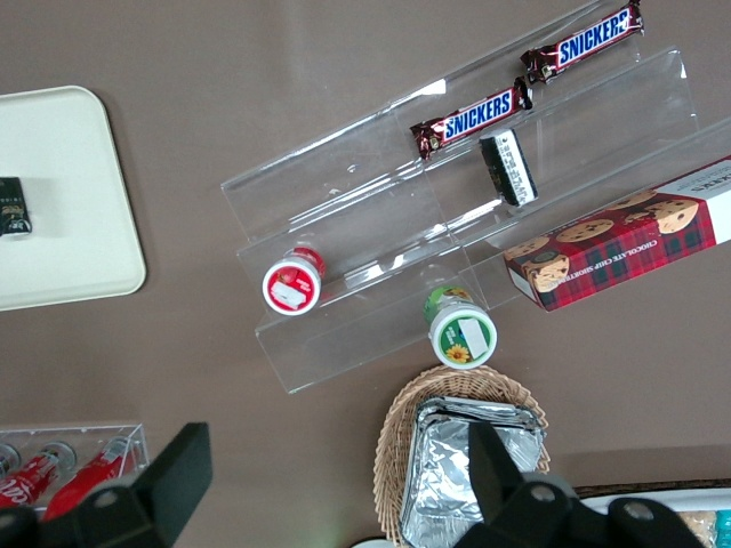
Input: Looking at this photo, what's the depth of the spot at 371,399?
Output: ~62.9 cm.
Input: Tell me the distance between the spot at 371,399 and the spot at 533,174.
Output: ~36.5 cm.
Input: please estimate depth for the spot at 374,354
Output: ~51.0 cm.
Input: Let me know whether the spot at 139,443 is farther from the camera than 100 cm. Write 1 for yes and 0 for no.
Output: 0
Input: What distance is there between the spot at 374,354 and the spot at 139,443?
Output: ~38.3 cm.
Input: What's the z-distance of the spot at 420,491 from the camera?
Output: ~56.2 cm.
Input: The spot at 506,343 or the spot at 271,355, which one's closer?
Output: The spot at 271,355.
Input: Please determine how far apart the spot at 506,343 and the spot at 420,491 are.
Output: ~21.9 cm.
